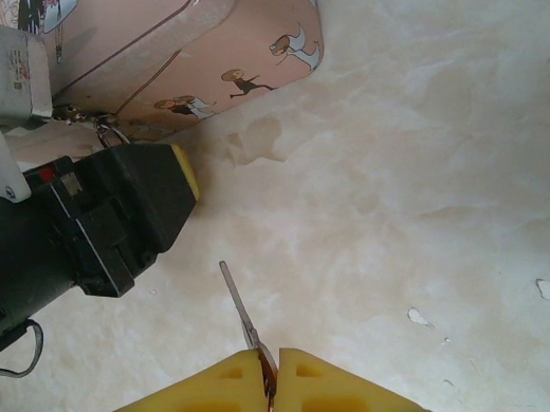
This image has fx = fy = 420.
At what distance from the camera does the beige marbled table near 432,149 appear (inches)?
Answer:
7.3 inches
